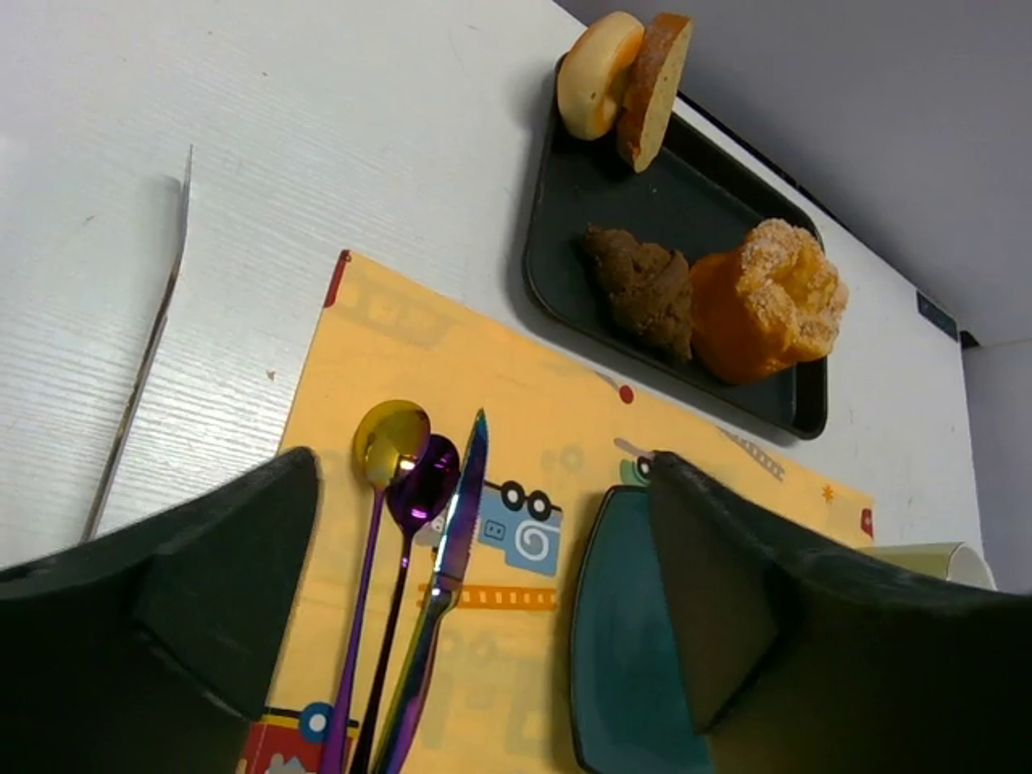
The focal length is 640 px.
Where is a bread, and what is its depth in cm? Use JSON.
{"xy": [597, 65], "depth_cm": 42.4}
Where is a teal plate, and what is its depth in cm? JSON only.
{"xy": [632, 726], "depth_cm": 9.3}
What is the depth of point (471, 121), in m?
0.445
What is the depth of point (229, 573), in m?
0.077
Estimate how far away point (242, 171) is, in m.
0.346
